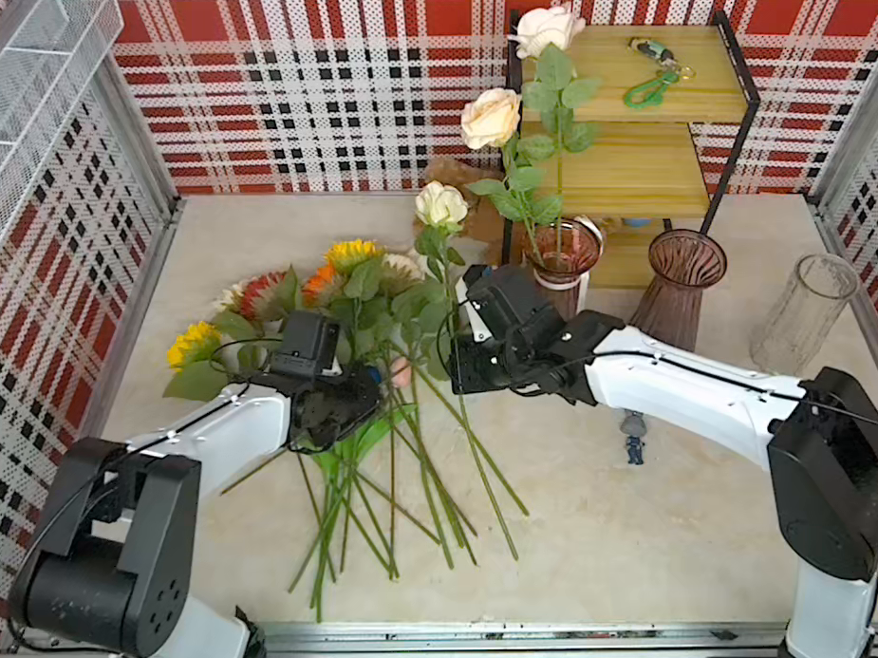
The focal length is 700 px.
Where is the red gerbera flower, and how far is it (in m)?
(261, 298), 0.988 m
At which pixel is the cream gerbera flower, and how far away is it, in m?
(231, 296), 1.031 m
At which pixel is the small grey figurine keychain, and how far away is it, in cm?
(634, 425), 94.8 cm
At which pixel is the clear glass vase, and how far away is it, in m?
(818, 291), 0.867 m
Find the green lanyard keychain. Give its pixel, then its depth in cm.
(646, 94), 87.4 cm
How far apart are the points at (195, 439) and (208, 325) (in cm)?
51.8
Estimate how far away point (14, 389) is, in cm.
87.4
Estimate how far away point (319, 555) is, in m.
0.85
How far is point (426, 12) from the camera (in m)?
1.01
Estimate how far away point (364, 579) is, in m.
0.84
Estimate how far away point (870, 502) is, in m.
0.49
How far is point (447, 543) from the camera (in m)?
0.86
